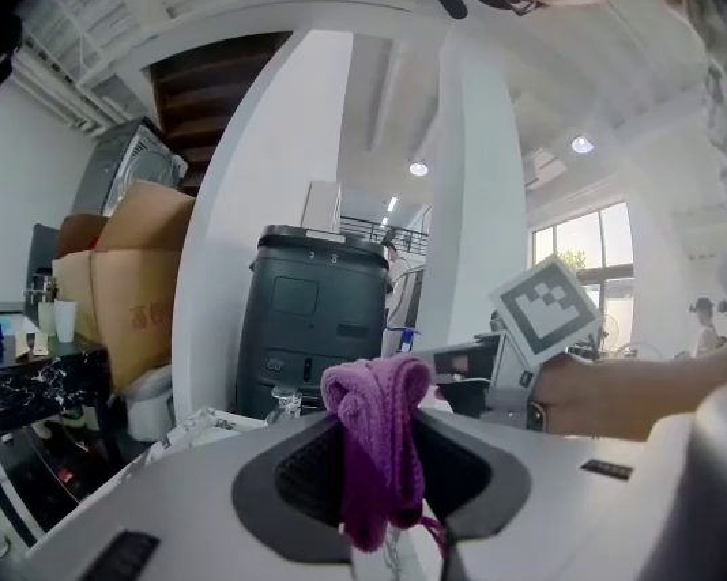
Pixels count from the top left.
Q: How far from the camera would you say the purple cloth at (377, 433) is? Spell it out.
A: Eight centimetres.
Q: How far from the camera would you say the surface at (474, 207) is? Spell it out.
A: Forty-seven centimetres.
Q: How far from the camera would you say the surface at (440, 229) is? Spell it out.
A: Sixty centimetres.
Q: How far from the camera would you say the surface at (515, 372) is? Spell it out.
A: Twelve centimetres.
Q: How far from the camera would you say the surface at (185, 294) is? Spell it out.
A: Sixty centimetres.
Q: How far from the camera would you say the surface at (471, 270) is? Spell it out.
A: Forty-five centimetres.
